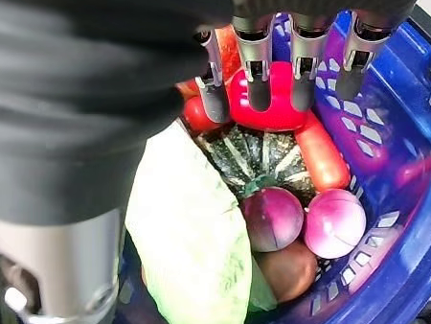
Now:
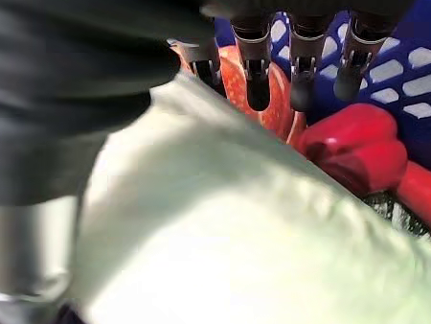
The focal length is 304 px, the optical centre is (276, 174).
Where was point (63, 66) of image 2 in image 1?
on the gripper
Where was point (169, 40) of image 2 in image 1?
on the gripper
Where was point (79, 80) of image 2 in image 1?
on the gripper
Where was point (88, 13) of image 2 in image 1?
on the gripper
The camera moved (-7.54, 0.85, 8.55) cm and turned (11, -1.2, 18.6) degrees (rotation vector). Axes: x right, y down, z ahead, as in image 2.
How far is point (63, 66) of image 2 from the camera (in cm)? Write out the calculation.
Same point in image 1: it moves with the camera, so can't triangulate
Depth by eye ~ 4.7 cm
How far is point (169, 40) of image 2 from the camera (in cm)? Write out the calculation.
Same point in image 1: it moves with the camera, so can't triangulate
Depth by eye ~ 6.0 cm
